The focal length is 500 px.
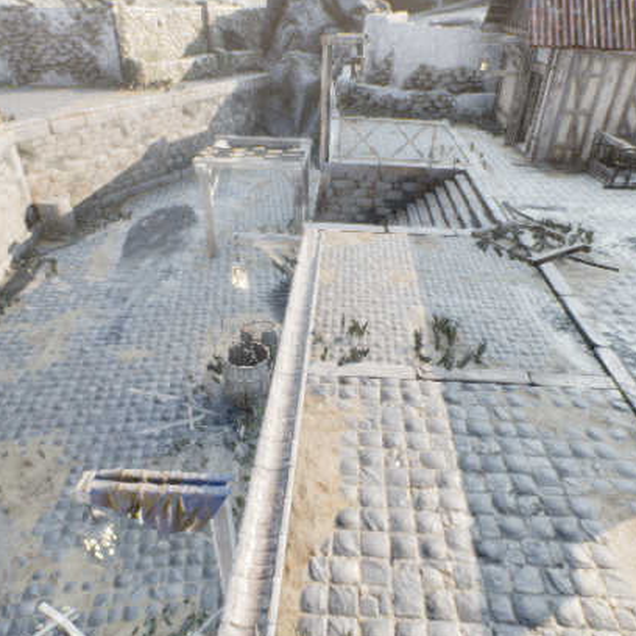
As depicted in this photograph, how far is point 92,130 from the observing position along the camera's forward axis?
61.8 ft

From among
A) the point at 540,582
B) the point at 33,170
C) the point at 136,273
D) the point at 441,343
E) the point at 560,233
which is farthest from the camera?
the point at 33,170

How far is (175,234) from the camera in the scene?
1794 centimetres

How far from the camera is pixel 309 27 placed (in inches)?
1043

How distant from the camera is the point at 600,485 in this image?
478 centimetres

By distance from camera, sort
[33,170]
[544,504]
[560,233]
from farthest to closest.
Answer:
[33,170]
[560,233]
[544,504]

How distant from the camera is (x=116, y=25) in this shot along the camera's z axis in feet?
73.3

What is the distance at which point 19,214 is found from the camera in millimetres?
16496

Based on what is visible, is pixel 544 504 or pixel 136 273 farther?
pixel 136 273

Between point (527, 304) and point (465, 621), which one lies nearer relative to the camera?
point (465, 621)

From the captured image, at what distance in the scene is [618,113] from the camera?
44.2 feet

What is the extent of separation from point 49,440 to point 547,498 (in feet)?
29.1

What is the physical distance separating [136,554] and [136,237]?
12.4 metres

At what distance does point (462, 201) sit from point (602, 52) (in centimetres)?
513

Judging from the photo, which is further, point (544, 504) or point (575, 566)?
point (544, 504)

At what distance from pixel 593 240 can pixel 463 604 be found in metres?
8.45

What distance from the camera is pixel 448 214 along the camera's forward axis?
1251 cm

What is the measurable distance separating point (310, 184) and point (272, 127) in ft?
19.8

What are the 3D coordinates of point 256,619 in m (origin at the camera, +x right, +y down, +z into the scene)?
(-0.46, 2.29, 3.66)

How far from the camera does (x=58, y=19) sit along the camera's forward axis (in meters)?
22.1

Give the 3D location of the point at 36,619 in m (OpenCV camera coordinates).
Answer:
(-3.87, 4.17, 6.77)

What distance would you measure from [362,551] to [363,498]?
0.55 meters

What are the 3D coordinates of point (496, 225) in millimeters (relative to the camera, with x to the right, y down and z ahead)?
(3591, -1832, 10016)
